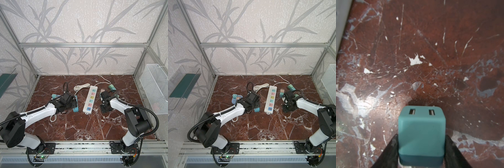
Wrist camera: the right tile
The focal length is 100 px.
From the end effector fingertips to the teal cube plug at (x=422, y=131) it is 2.2 cm.
